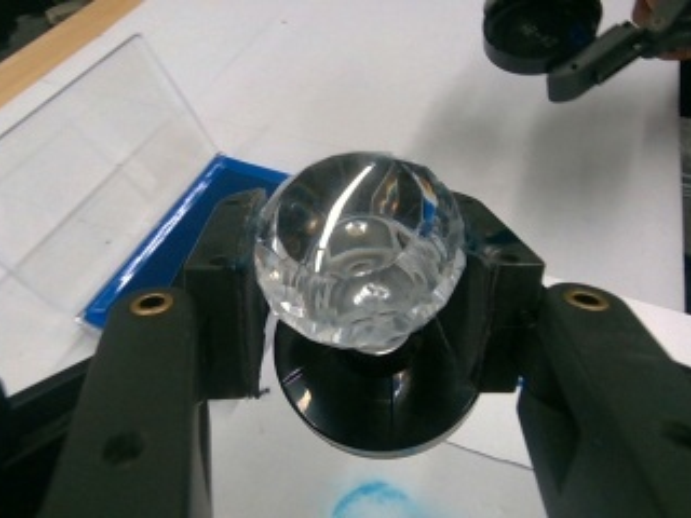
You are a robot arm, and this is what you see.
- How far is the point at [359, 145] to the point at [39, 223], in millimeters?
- 203 millimeters
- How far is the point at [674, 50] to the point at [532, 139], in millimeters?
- 110 millimeters
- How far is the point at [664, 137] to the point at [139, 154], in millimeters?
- 343 millimeters
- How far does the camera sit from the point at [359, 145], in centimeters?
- 33.0 centimeters
